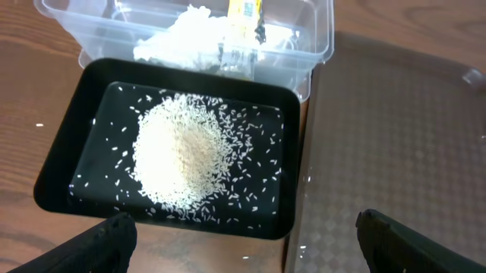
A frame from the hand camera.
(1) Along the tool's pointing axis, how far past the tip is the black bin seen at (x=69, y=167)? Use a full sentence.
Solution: The gripper's remaining advance to be level with the black bin seen at (x=69, y=167) is 17.0 centimetres.
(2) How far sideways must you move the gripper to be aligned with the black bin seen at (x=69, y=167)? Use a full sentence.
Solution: For the fingers to line up with the black bin seen at (x=69, y=167), the hand should shift 20.5 centimetres left.
